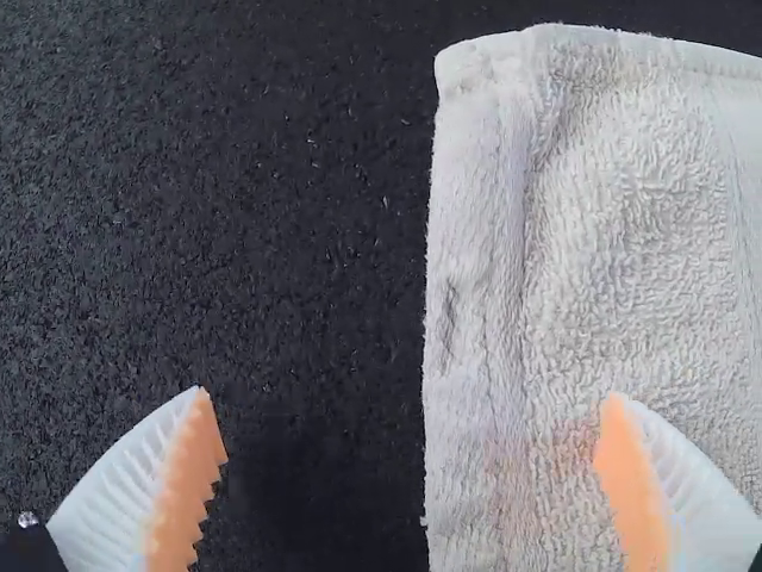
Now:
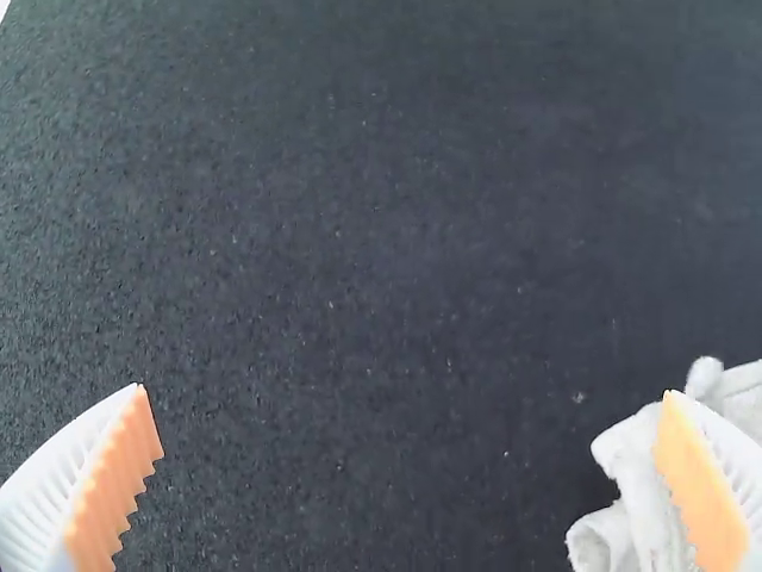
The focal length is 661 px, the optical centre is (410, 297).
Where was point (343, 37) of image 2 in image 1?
out of view
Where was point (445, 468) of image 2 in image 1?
out of view
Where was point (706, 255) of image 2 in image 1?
out of view
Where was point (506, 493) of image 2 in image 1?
out of view
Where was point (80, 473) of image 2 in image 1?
on the gripper
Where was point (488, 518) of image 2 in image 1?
out of view
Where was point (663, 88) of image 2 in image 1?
out of view
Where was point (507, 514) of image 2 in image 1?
out of view
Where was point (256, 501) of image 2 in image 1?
out of view
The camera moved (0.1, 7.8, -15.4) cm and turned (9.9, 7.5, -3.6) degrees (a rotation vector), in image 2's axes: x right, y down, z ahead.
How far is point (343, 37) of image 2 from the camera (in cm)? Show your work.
In image 1: out of view, so can't triangulate
Estimated depth ≈ 30.2 cm
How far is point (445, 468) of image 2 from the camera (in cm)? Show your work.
In image 1: out of view, so can't triangulate
Estimated depth ≈ 21.9 cm
